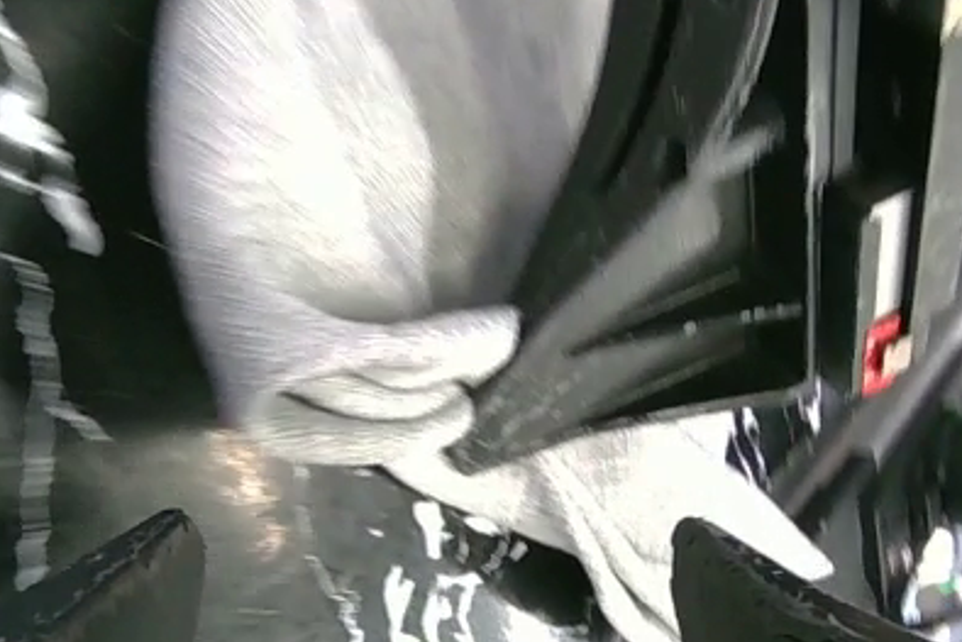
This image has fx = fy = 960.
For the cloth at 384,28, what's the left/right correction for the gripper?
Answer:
Measured sideways from the fingers, the position of the cloth at 384,28 is 1.4 cm to the left.
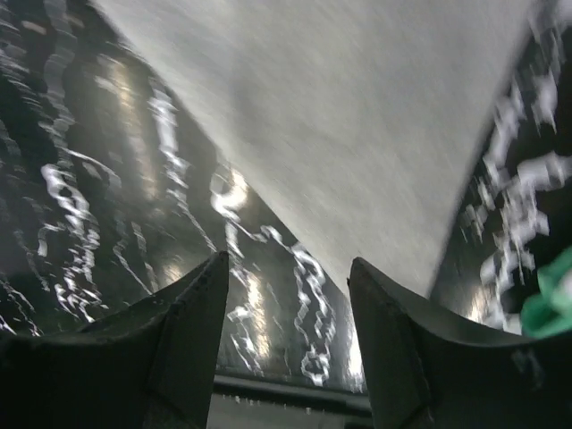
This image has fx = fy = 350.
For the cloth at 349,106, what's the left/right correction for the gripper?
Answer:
Measured sideways from the fingers, the position of the cloth at 349,106 is 3.3 cm to the right.
